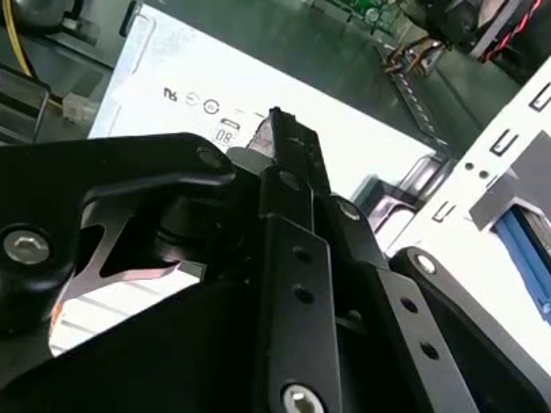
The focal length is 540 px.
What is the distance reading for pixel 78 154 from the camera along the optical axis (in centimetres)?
9.5

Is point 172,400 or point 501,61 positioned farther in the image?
point 501,61

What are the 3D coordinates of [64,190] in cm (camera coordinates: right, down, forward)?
(-3.4, -0.3, 8.5)

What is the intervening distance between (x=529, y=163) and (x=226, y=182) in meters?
0.298

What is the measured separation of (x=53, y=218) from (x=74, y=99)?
0.226 m

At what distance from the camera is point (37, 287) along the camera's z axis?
0.227 ft

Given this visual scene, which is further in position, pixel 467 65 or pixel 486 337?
pixel 467 65

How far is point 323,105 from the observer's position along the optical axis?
216 millimetres

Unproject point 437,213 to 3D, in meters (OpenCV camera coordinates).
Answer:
(0.068, 0.003, 0.231)

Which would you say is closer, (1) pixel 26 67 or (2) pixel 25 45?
(1) pixel 26 67

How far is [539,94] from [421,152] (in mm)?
49

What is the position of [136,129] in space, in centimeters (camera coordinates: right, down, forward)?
(-5.8, -3.2, 22.1)

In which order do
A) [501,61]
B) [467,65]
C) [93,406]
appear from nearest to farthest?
1. [93,406]
2. [501,61]
3. [467,65]

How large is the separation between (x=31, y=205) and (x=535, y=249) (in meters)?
0.344

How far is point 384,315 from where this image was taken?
91 mm

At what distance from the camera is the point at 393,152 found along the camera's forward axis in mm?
228

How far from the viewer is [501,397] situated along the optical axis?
9.6 centimetres

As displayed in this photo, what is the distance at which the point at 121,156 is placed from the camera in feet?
0.328

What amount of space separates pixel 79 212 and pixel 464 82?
233 mm

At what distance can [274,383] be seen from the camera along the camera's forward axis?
0.066 m

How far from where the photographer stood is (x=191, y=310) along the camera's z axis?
3.20 inches

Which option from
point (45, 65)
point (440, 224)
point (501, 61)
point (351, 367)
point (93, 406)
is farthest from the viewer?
point (45, 65)

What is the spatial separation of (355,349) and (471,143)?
0.170 metres
